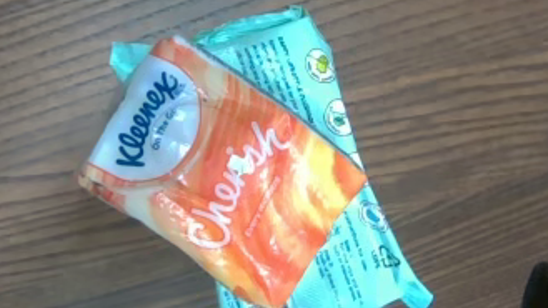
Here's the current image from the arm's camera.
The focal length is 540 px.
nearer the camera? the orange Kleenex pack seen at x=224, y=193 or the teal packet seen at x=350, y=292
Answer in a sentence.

The orange Kleenex pack is nearer the lens.

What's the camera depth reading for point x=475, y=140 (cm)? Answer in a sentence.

It's about 32.2 centimetres away.

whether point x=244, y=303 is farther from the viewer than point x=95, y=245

no

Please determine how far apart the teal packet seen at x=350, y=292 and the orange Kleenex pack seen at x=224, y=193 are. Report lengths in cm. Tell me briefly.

Approximately 7.0 centimetres.

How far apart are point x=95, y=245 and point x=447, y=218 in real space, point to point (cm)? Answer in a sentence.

The distance is about 19.5 centimetres.

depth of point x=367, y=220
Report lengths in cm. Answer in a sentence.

I'd say 19.8 centimetres.

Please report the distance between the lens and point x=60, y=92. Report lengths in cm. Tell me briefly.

Maybe 27.3 centimetres.

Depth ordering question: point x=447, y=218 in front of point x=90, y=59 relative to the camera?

no

